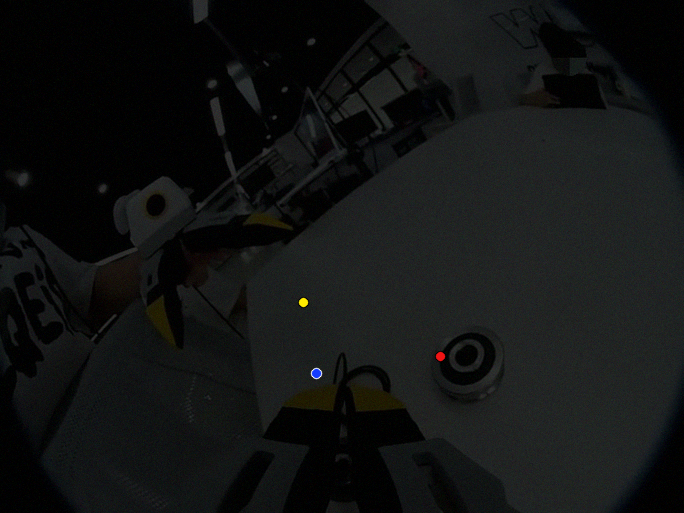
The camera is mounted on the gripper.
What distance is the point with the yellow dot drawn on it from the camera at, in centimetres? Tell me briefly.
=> Close to 29.2 centimeters.
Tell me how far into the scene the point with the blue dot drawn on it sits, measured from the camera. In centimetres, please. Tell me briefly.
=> That's 18.3 centimeters.
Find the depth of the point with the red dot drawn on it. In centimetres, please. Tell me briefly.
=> I'd say 11.2 centimeters.
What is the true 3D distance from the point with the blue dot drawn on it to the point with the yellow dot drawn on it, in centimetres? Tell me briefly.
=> I get 12.3 centimeters.
